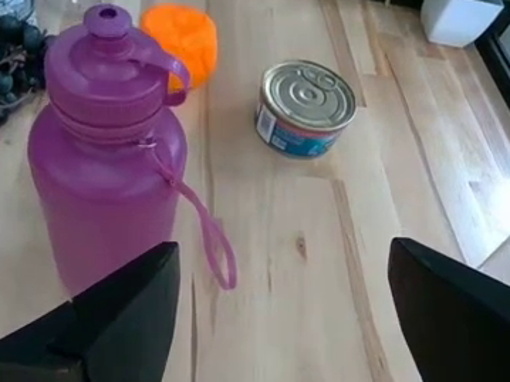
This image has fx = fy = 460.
**Question:** Advance the TCP 0.13m along its approach direction: would it remain short of the small tin can?
**Answer:** yes

**Question:** Approach-axis distance from fingertips to the bottle, please. Use m.
**Answer:** 0.089m

**Question:** What direction, left or right, puts the gripper in line with the small tin can?
**Answer:** right

**Question:** How far left/right must the TCP travel to sit in line with the bottle in m?
**Answer:** left: 0.072m

